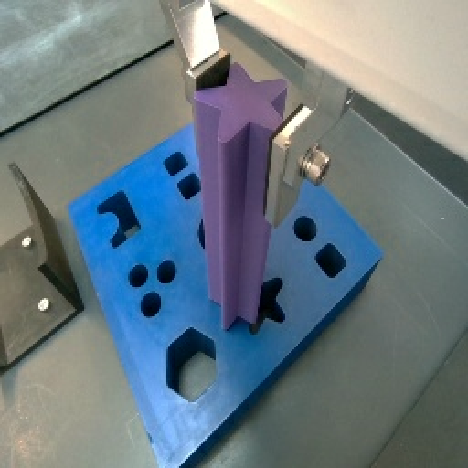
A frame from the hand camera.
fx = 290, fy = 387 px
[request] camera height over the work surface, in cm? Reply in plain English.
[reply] The camera is at 28 centimeters.
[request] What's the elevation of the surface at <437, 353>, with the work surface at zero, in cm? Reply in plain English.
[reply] Its height is 0 centimeters.
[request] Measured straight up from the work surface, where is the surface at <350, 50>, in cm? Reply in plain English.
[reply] Its height is 23 centimeters.
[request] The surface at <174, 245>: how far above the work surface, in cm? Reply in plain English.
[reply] It's 5 centimeters up.
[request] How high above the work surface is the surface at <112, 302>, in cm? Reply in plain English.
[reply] It's 5 centimeters up.
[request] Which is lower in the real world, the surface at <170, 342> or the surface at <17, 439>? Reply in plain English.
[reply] It's the surface at <17, 439>.
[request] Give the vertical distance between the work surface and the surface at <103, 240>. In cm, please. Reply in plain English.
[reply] It's 5 centimeters up.
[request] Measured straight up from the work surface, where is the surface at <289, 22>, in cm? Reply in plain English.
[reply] Its height is 23 centimeters.
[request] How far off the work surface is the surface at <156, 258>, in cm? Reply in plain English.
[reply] It's 5 centimeters up.
